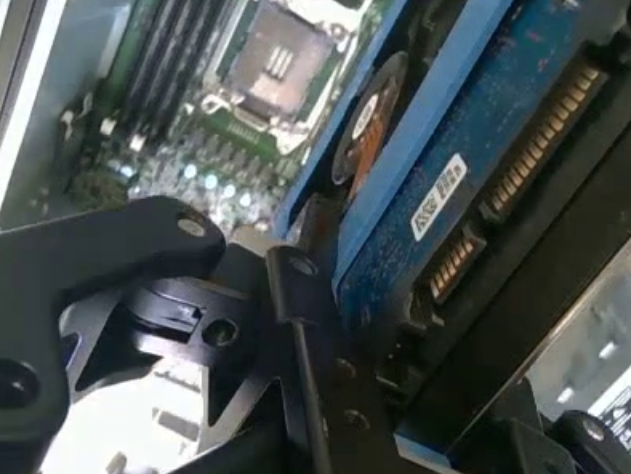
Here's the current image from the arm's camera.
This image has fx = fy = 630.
Between the spot at (191, 319) and the spot at (261, 132), the one that lies farther from the camera is the spot at (261, 132).
Comparing how far the spot at (189, 76) and the spot at (593, 397) are from the camera, the nearer is the spot at (593, 397).
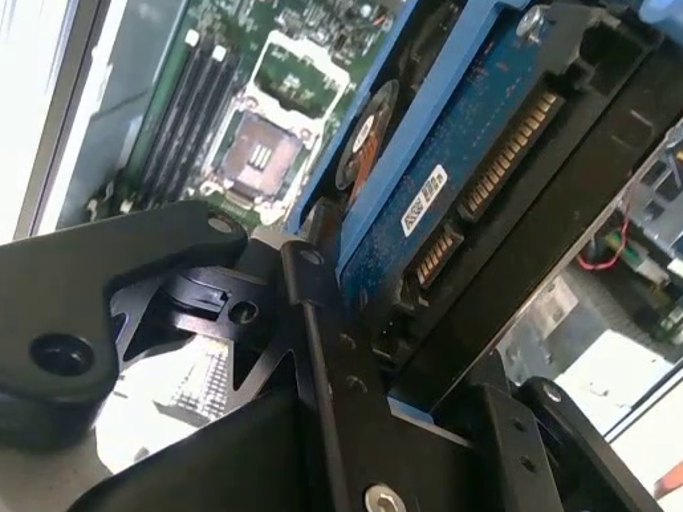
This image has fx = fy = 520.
Between the spot at (149, 402) and the spot at (565, 138), the one that lies farther from the camera is the spot at (149, 402).
Comparing how far the spot at (200, 502) and the spot at (520, 78) are from the camera, the nearer is the spot at (200, 502).
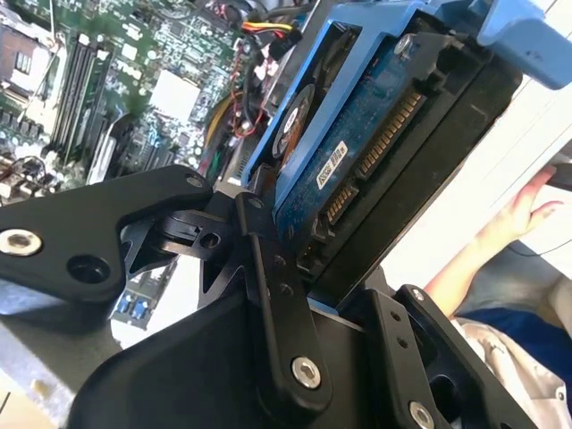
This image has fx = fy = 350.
Between the spot at (412, 196) and the spot at (134, 36), the one that lies farther from the camera is the spot at (134, 36).
Comparing how far the spot at (244, 390) and the spot at (369, 196) are from the camera, the nearer is the spot at (244, 390).
